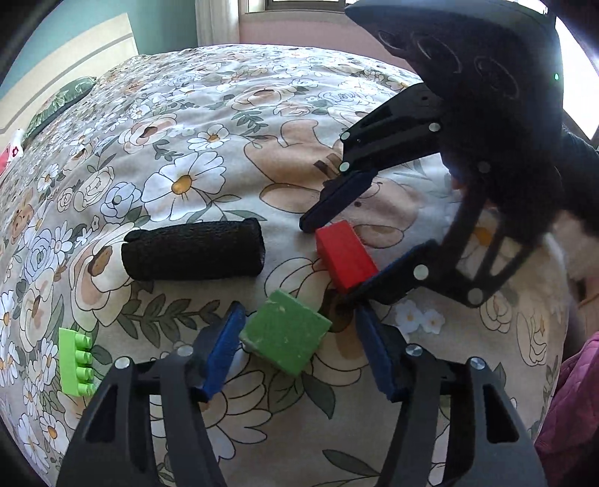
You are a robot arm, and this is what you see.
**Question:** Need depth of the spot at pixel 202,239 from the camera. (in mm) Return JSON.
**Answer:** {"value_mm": 111}

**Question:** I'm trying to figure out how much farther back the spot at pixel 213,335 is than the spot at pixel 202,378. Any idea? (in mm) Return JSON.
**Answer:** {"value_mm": 20}

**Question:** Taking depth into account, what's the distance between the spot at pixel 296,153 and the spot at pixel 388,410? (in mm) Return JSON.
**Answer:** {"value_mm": 193}

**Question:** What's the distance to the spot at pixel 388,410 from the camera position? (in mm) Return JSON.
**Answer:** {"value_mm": 86}

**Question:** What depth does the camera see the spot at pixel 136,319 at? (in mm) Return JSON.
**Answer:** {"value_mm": 111}

